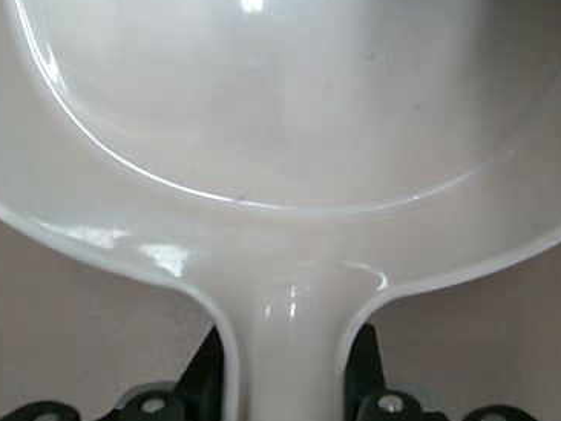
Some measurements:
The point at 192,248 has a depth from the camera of sixteen centimetres.
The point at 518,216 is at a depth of sixteen centimetres.
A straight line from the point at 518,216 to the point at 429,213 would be three centimetres long.
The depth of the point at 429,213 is nineteen centimetres.
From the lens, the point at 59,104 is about twenty centimetres away.
